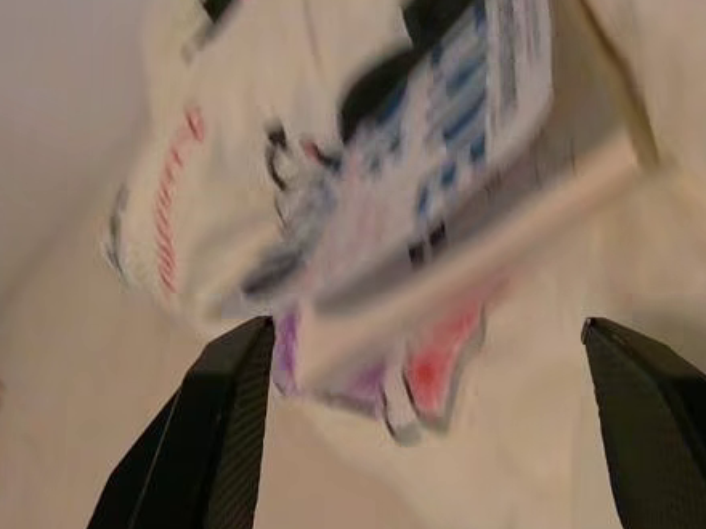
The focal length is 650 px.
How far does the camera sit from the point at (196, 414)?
Close to 8.3 centimeters.
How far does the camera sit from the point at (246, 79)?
Close to 43.3 centimeters.
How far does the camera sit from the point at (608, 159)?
Close to 18.7 centimeters.
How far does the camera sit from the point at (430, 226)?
Close to 24.9 centimeters.
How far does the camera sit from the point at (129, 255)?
Close to 58.8 centimeters.
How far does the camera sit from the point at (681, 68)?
Close to 17.3 centimeters.
